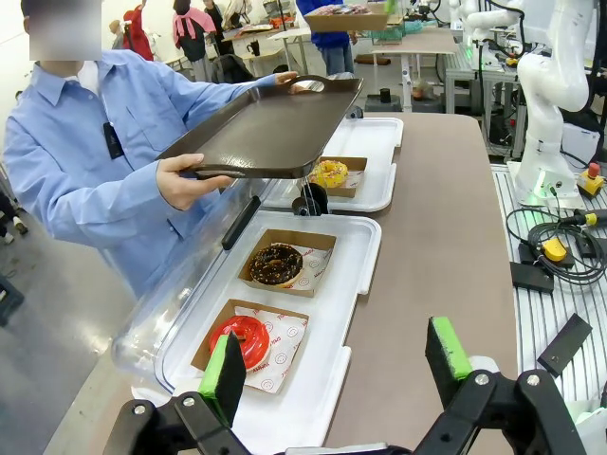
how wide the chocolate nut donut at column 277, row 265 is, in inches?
About 3.5 inches

